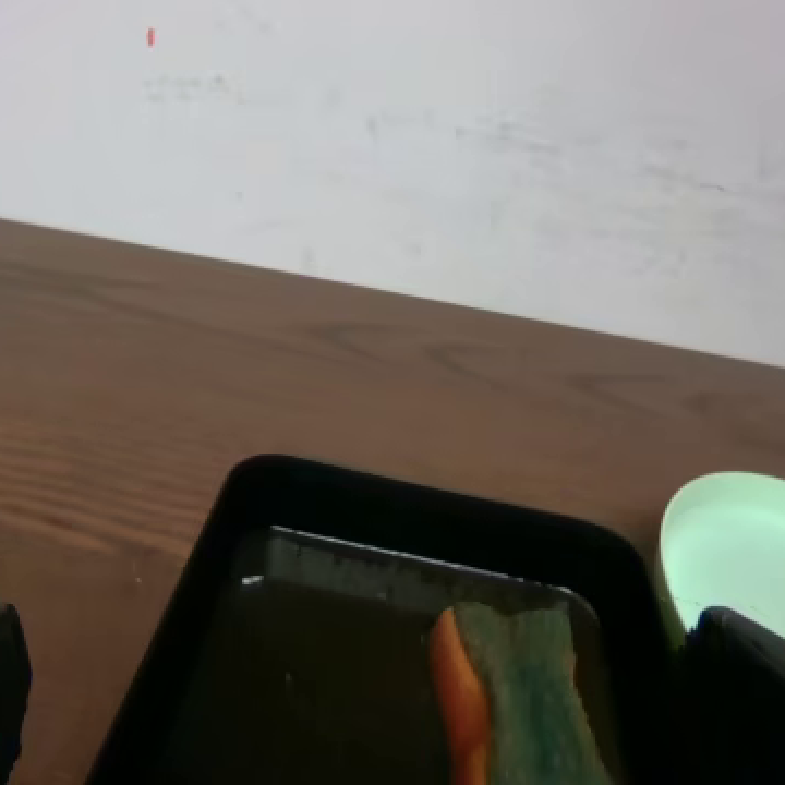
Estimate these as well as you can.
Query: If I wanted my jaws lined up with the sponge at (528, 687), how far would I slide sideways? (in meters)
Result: In the left-right direction, the sponge at (528, 687) is displaced from the claw by 0.061 m to the right.
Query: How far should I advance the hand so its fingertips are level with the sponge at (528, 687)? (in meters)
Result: The along-axis distance from the fingertips to the sponge at (528, 687) works out to 0.108 m.
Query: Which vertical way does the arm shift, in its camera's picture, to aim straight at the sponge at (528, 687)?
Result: In this camera frame, the fingers aim at the sponge at (528, 687) once they move down.
